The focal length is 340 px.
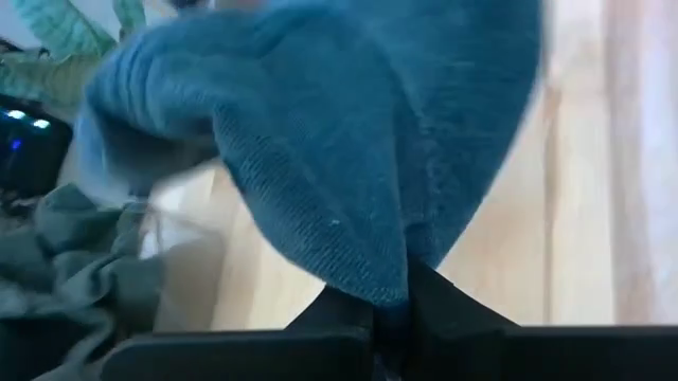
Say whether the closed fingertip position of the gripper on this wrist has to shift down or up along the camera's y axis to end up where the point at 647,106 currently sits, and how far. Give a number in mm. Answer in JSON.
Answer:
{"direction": "up", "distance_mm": 94}

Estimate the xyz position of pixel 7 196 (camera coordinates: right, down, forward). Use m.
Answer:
(-1.940, 0.011, 1.975)

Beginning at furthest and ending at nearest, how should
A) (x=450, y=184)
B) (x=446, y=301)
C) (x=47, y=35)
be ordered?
(x=47, y=35), (x=450, y=184), (x=446, y=301)

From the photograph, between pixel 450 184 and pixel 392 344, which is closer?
pixel 392 344

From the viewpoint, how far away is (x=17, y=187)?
1898mm

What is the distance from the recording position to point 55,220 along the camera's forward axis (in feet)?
1.060

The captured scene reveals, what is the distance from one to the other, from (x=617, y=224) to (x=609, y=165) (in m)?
0.051

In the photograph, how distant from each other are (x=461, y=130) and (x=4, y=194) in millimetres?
2634

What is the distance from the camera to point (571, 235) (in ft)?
0.927

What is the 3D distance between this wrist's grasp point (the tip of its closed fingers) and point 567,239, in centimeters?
24.9

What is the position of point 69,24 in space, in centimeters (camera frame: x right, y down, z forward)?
(-24.7, -15.4, 30.8)

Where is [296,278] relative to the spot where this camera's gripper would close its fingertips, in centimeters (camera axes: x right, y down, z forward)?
(-5.8, 7.0, 25.3)

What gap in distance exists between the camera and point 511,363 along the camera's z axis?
36 mm

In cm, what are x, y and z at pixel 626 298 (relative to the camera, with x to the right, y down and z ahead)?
(21.7, 8.0, 25.9)

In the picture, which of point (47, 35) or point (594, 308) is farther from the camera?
point (47, 35)

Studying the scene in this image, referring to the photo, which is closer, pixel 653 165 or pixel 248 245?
pixel 653 165

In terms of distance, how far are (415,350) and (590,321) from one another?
0.272 meters

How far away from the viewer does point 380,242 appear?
0.085m

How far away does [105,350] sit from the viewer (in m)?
0.269

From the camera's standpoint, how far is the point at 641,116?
28.7 cm

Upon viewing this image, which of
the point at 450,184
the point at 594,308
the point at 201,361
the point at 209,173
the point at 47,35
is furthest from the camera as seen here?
the point at 209,173

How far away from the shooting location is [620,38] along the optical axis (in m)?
0.309

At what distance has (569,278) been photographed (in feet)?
0.902

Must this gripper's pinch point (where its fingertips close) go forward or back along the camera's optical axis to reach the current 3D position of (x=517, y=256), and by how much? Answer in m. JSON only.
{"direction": "forward", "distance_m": 0.183}

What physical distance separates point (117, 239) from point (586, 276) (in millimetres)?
423

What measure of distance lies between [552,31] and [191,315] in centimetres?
48.9

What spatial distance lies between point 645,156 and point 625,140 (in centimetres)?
1.9
